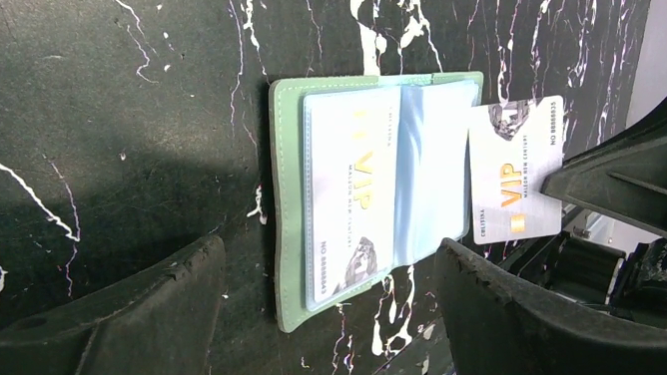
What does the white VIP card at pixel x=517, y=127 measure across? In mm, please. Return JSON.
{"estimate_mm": 50}
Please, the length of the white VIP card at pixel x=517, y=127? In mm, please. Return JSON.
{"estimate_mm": 83}
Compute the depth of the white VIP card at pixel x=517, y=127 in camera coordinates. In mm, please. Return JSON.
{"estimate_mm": 244}
